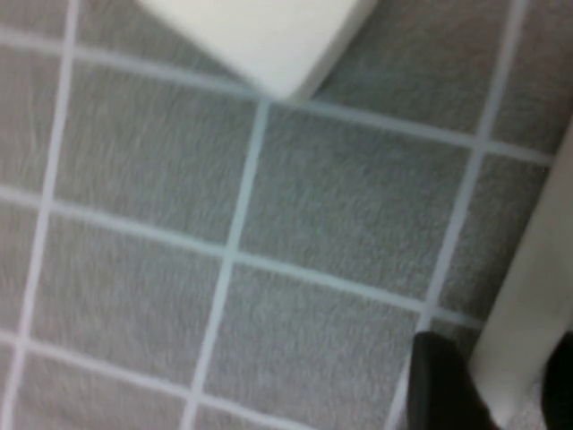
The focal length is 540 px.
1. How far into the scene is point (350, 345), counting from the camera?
approximately 5.5 inches
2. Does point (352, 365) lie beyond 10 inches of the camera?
no
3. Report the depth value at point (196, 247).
approximately 5.7 inches
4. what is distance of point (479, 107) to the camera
approximately 4.9 inches
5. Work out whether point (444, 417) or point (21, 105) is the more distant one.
point (21, 105)
